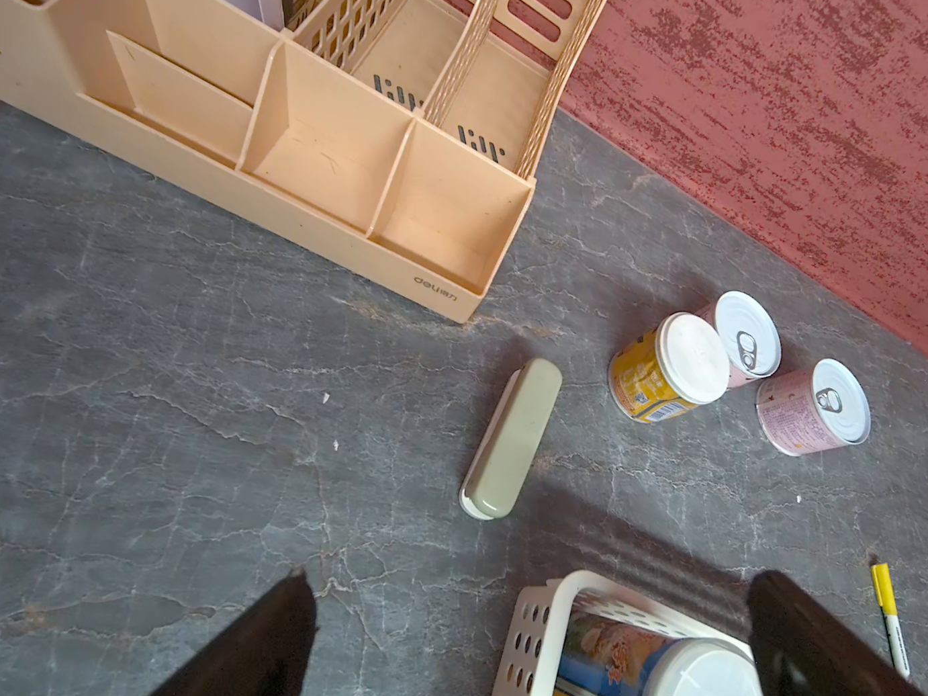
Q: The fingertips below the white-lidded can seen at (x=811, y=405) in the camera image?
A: yes
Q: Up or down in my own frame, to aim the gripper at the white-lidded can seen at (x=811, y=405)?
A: down
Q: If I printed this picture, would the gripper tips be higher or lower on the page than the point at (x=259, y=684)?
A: higher
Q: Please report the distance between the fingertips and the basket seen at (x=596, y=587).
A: 15.6 cm
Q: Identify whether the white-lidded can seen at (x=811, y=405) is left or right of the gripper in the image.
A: right
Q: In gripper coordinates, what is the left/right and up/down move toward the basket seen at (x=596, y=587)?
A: right 3.3 cm, then down 12.3 cm
